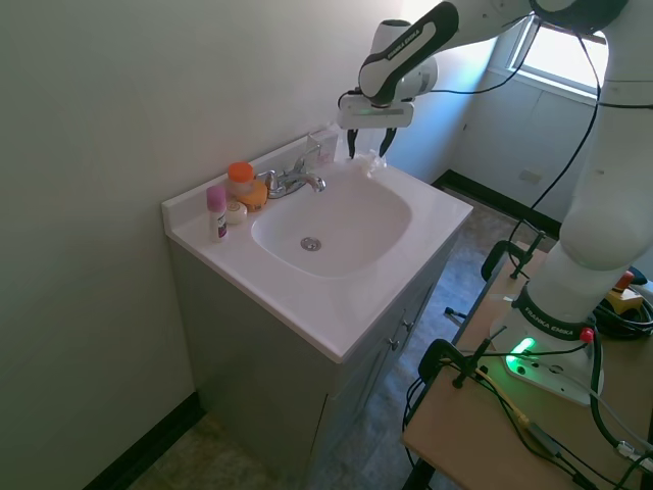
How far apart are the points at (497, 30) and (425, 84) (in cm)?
20.2
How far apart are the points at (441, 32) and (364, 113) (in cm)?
34.4
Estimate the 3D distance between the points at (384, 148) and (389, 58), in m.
0.35
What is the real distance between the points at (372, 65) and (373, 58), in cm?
1.4
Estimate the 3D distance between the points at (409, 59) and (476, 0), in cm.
14.0
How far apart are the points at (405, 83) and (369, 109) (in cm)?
18.6
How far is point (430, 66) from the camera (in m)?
0.85
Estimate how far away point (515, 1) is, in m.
0.61
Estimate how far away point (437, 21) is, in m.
0.68
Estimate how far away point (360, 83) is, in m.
0.84
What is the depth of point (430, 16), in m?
0.69
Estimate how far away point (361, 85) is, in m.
0.84
